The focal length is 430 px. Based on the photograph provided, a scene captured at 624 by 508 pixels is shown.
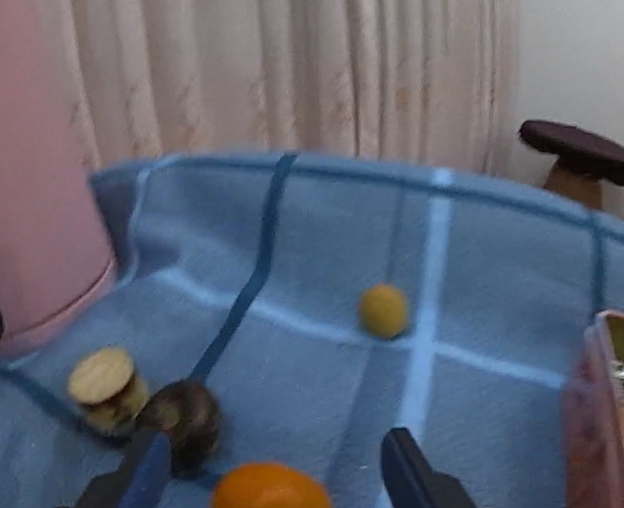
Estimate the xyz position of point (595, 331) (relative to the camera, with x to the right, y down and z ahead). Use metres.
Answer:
(0.131, 0.028, 0.160)

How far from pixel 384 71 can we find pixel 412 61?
7.70 inches

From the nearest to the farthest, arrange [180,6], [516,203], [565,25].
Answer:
1. [516,203]
2. [180,6]
3. [565,25]

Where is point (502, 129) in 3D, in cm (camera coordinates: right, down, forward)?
(108.1, -74.2, 217.1)

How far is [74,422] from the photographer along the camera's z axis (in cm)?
16.5

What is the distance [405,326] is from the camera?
22.5 cm

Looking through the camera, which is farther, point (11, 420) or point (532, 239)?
point (532, 239)

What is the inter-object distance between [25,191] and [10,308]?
0.07 metres

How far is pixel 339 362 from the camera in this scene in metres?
0.20

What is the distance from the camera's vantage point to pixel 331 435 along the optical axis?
0.542ft

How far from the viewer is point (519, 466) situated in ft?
0.48

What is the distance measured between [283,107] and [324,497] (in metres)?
1.22

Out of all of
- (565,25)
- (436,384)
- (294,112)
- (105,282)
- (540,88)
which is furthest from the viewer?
(540,88)

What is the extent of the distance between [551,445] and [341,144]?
4.055ft

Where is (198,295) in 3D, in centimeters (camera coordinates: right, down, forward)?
(-6.6, 2.3, 24.2)

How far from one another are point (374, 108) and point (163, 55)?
2.419 feet

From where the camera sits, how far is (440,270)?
23.5 centimetres

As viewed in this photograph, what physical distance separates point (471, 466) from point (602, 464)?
0.06m

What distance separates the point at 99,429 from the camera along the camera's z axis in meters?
0.16

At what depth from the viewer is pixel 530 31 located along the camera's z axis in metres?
1.93

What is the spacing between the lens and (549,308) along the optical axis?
213 mm

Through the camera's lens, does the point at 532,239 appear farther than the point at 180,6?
No

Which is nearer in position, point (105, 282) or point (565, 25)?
point (105, 282)
